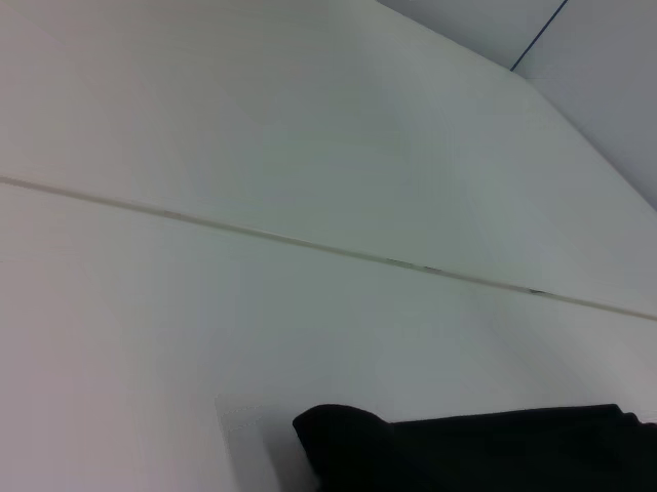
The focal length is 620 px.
(1) Which has the lower depth value, pixel [79, 14] or pixel [256, 236]? Tell me briefly.
Solution: Pixel [256, 236] is closer to the camera.
(2) distance camera pixel [382, 47]
Tell me briefly.
Solution: Maybe 0.733 meters.
(3) Camera-to-pixel [575, 268] range? Tell me briefly.
Solution: I'd say 0.527 meters.
(4) Camera distance of pixel [222, 290]? Tell me briefly.
Solution: It's 0.275 meters away.
(5) please estimate depth for pixel [563, 413]
Tell me briefly.
Solution: Depth: 0.332 meters.
(6) Give me the direct distance from pixel [418, 304] to pixel [222, 290]. Tell me briefly.
Solution: Roughly 0.126 meters.
(7) Range to pixel [418, 304]? Tell me briefly.
Solution: Depth: 0.352 meters.
(8) Can you measure pixel [563, 413] to pixel [256, 236]? Tell me briefly.
Solution: Around 0.186 meters, point to point.
